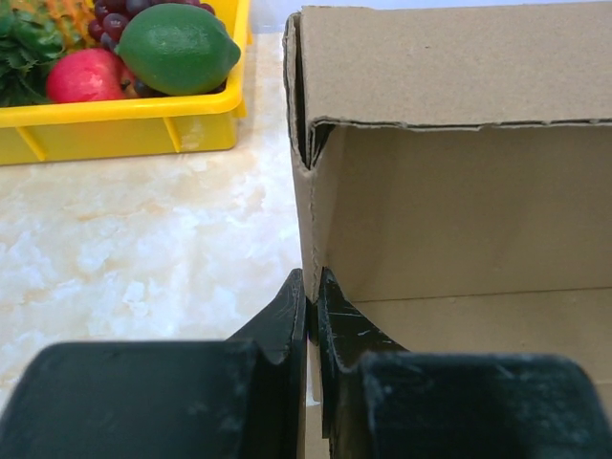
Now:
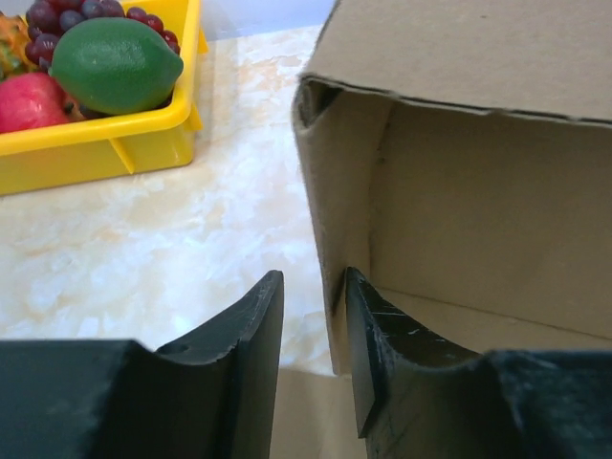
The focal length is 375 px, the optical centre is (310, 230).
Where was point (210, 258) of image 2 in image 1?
[251, 238]
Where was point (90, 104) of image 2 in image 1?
[151, 83]
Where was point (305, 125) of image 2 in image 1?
moved
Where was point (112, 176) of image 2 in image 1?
[157, 153]
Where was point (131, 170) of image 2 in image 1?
[177, 149]
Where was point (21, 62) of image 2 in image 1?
[81, 37]
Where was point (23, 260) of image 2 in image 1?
[72, 224]
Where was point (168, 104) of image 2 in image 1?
[222, 90]
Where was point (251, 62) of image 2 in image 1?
hidden
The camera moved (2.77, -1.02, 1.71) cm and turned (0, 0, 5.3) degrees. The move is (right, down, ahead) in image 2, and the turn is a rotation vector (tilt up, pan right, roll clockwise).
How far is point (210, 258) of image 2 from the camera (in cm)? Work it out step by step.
In image 1: (251, 238)
Lens distortion: small
With the camera's turn undone = (251, 238) rotated by (0, 0, -5.3) degrees = (252, 243)
Parallax in x = 252 - 210 = 42 px
Pixels from centre = 252 - 310 = -58 px
Depth = (focal length × move right - pixels from centre × move ahead) / parallax = (375 × 2.77 - (-58) × 1.71) / 42 = (1038.75 - (-99.18)) / 42 = 1137.93 / 42 = 27.1 cm
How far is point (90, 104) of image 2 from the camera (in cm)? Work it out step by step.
In image 1: (151, 83)
Lens distortion: small
With the camera's turn undone = (151, 83) rotated by (0, 0, -5.3) degrees = (138, 98)
Parallax in x = 138 - 90 = 48 px
Pixels from centre = 138 - 310 = -172 px
Depth = (focal length × move right - pixels from centre × move ahead) / parallax = (375 × 2.77 - (-172) × 1.71) / 48 = (1038.75 - (-294.12)) / 48 = 1332.87 / 48 = 27.8 cm
